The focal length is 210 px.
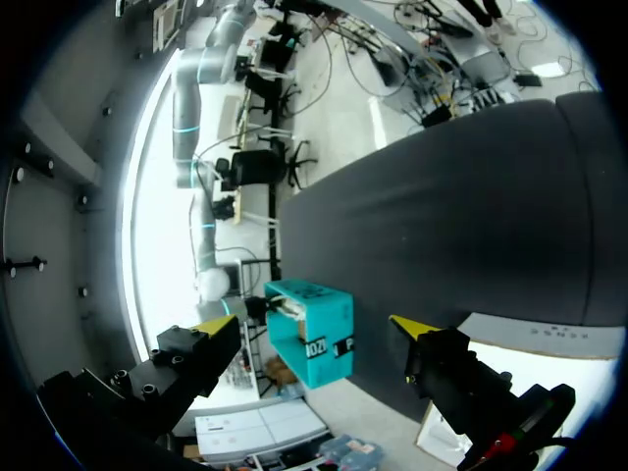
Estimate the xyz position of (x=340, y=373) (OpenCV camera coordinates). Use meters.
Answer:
(0.076, 0.416, 0.555)

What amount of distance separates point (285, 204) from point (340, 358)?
769 millimetres

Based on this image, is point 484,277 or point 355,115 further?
point 355,115

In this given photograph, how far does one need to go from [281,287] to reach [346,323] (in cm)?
27.5

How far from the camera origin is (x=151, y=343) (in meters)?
2.317

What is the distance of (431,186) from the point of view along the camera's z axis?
35.8cm

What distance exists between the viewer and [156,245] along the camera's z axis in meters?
2.498

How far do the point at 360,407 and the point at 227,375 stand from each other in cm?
237.4

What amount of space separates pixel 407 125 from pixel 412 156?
3.509 ft

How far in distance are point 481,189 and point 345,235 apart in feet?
1.330

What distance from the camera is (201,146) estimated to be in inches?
111.60

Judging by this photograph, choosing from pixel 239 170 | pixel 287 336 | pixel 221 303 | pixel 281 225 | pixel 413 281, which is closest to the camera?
pixel 413 281

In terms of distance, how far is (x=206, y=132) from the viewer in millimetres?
2860

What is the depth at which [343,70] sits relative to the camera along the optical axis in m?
1.705

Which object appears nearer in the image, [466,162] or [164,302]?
[466,162]

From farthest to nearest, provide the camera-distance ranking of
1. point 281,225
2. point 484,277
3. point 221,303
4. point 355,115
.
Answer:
point 355,115 > point 281,225 > point 221,303 > point 484,277

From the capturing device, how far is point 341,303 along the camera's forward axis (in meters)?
0.568

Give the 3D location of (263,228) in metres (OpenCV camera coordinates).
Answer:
(-0.872, -0.222, 3.383)

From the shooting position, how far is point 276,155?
2.094 meters

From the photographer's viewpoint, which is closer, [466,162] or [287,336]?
[466,162]

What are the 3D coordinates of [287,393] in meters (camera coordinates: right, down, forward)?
(-0.454, 2.413, 2.610)

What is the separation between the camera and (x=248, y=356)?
2.703 metres

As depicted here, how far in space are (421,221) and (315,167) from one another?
208.4cm
